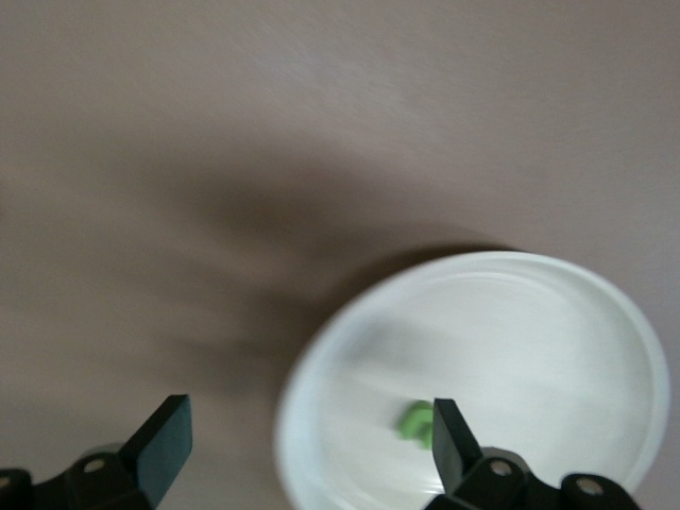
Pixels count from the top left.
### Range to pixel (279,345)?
The camera is 0.22 meters from pixel (279,345).

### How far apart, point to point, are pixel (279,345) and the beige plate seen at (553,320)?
roughly 0.14 meters

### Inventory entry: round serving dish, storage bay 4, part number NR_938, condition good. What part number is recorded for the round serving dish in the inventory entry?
The recorded part number is NR_938.

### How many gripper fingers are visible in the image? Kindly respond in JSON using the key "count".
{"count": 2}

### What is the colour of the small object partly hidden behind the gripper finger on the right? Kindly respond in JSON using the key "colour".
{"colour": "green"}

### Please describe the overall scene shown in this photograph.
A round, pale dish rests on a plain, brownish-grey surface, with a small item lying in it. Two dark gripper fingers extend into view from the bottom edge, and soft shadows fall across the surface to the left of the dish.

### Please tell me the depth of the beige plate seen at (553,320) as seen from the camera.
Around 0.22 meters.

